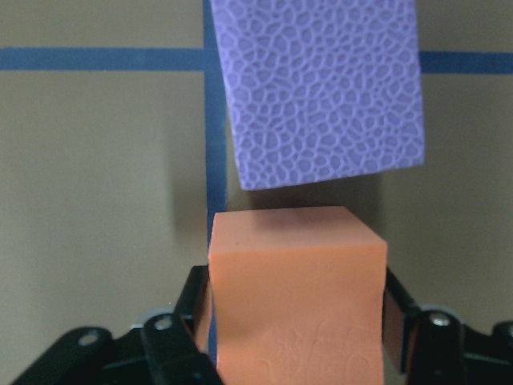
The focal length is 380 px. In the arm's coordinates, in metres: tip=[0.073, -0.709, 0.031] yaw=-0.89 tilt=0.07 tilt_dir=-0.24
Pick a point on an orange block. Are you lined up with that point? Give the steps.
Orange block: pixel (298, 273)
Where the gripper would land: (290, 282)
Offset right in the picture ≈ 0.000 m
Offset up in the picture ≈ 0.017 m
Picture right, in the arm's axes = (cos(yaw), sin(yaw)) = (cos(-0.89), sin(-0.89)) = (0.629, -0.777)
Picture up, in the arm's axes = (-sin(yaw), cos(yaw)) = (0.777, 0.629)
Move = offset right × picture right + offset up × picture up = 0.000 × (0.629, -0.777) + 0.017 × (0.777, 0.629) = (0.013, 0.011) m
Goal = tip + move = (0.073, -0.709) + (0.013, 0.011) = (0.086, -0.698) m
Length of the move = √(0.013² + 0.011²) = 0.017 m
Lined up (within 0.02 m)? 0.017 < 0.02, so yes
